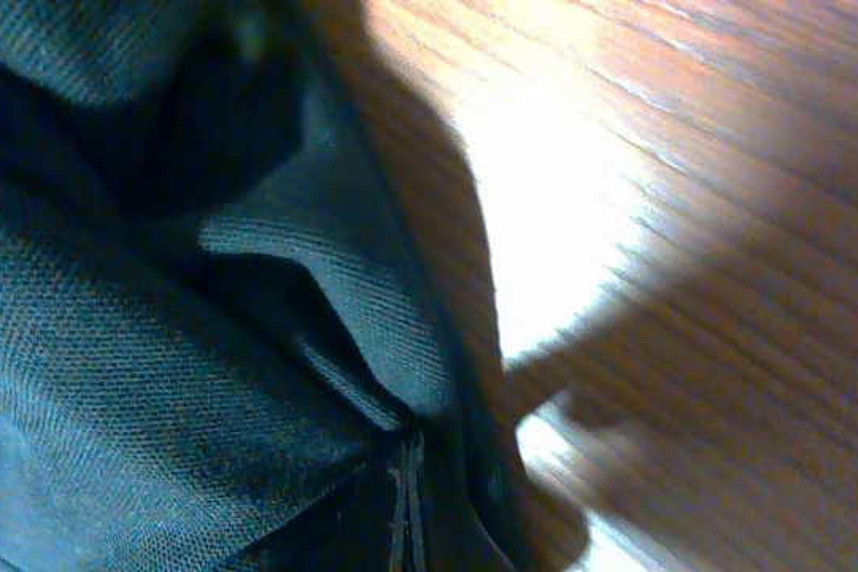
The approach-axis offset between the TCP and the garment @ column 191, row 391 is 14 mm.
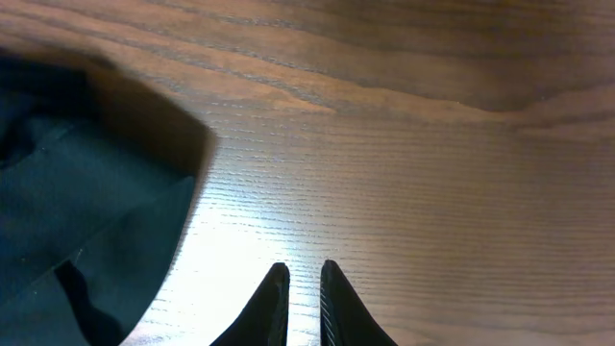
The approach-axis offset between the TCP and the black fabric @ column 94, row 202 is 91 mm.
